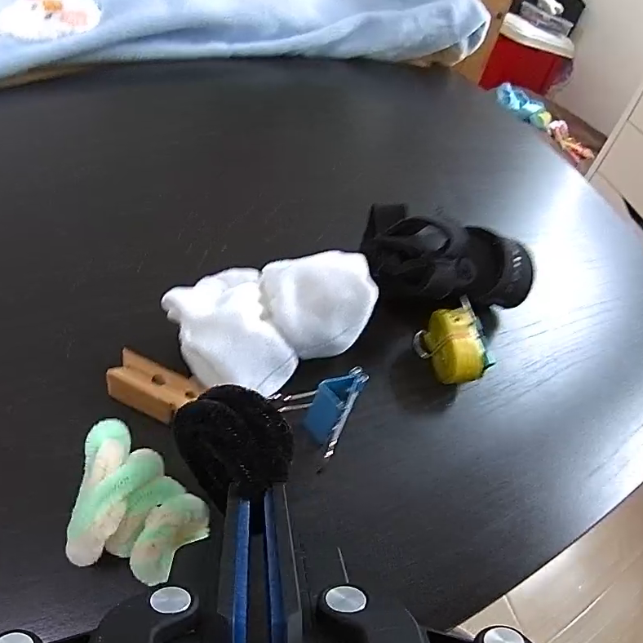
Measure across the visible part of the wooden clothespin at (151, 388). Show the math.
Actual size ≈ 1.7 cm
Endpoints: (141, 412), (162, 366)
Size in pixels = √((162 - 141)² + (412 - 366)²) = 51 px
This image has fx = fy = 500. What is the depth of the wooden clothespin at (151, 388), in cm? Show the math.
Distance from the camera = focal length × actual size / size in pixels = 500 × 1.7 / 51 = 16.7 cm
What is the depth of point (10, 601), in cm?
12.6
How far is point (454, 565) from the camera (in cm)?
15.2
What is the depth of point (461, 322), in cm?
18.3
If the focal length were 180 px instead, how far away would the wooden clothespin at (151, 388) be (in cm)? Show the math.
Distance from the camera = focal length × actual size / size in pixels = 180 × 1.7 / 51 = 6.0 cm
